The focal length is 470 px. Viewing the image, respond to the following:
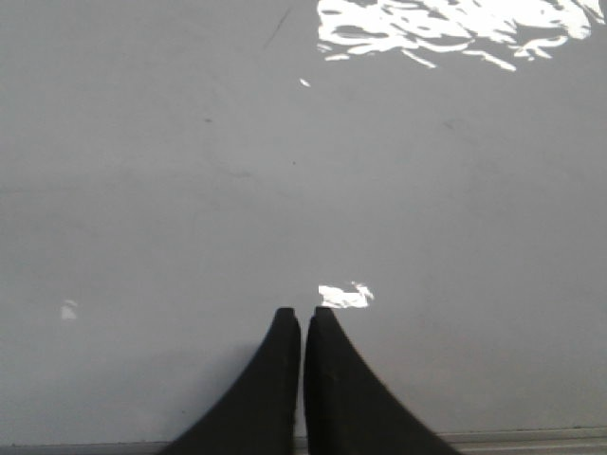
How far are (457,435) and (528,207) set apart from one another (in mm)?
74

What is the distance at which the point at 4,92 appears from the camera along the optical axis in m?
0.15

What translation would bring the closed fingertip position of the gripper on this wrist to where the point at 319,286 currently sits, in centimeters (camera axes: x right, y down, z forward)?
(0.5, -0.9, 3.0)

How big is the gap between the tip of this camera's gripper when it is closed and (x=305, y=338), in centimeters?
0.6

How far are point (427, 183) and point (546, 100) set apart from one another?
1.92 inches

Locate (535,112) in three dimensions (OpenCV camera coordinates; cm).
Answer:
(7.6, -3.2, 15.5)

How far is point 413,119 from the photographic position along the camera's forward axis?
0.502 ft

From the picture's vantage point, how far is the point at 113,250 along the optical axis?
0.473 feet

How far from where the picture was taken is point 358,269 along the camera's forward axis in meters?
0.15

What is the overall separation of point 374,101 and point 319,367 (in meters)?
0.10

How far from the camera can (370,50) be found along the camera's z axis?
15.5 centimetres

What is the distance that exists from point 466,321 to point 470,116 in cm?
6.6

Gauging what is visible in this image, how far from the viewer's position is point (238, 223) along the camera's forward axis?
147 mm

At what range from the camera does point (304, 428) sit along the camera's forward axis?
105 millimetres

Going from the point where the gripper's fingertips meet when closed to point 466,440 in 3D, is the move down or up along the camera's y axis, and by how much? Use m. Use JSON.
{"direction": "down", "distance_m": 0.037}

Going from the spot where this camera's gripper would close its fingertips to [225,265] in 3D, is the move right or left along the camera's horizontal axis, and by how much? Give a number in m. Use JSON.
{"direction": "left", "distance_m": 0.024}

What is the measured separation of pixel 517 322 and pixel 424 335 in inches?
1.16

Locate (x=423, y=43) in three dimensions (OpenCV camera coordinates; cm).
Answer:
(4.0, -5.5, 15.6)

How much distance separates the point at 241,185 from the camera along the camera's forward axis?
0.15 m

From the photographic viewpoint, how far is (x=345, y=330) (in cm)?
14.4

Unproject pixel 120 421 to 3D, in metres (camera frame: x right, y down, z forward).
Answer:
(-0.054, 0.063, 0.140)
